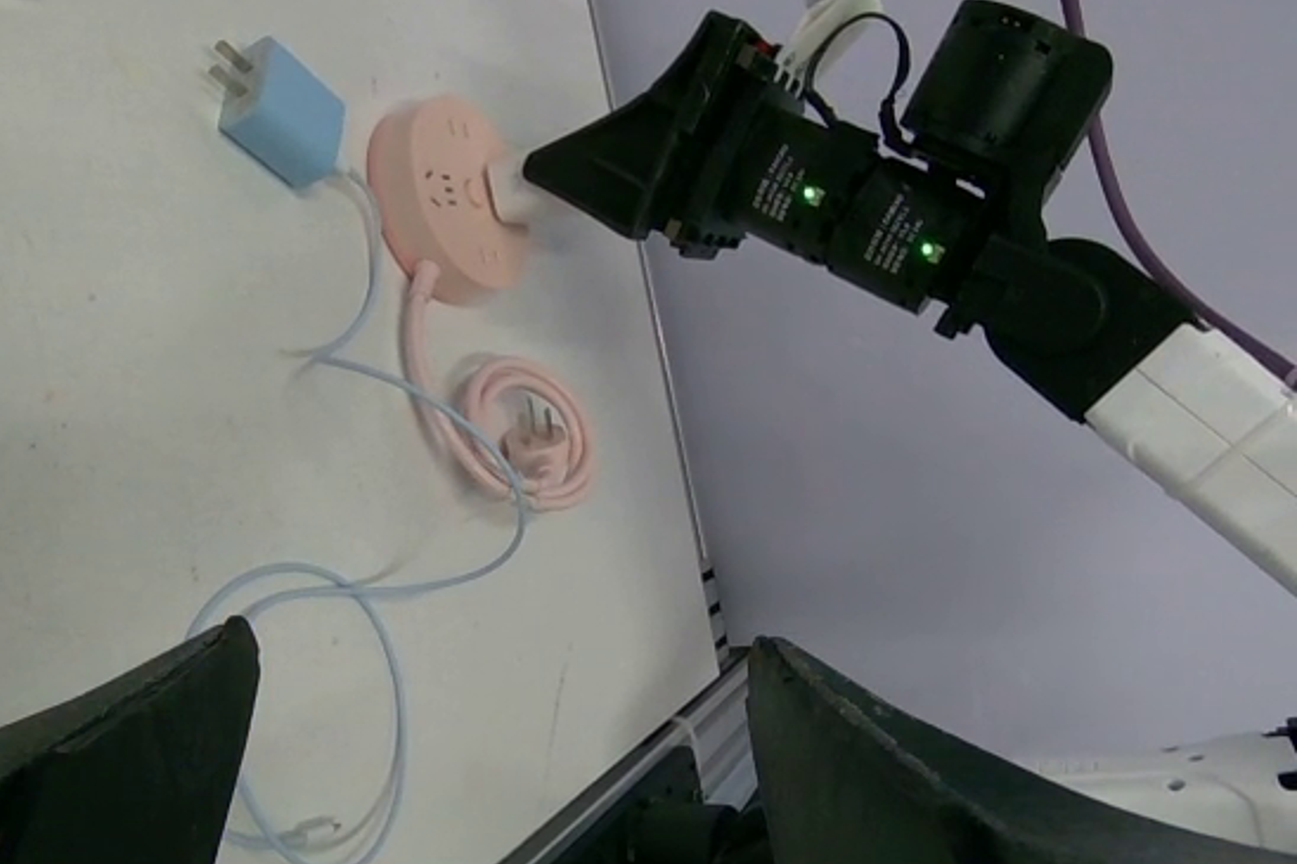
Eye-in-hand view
If the round pink socket were dragged vertically to the bottom of the photo, would the bottom-right quarter contain it?
Answer: no
A puck slides from the plug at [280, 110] horizontally toward the right border of the image. Will it go over the image's central vertical line?
Answer: yes
If this photo were rotated 180 degrees, which side would the plug be on, left or right?
Answer: right
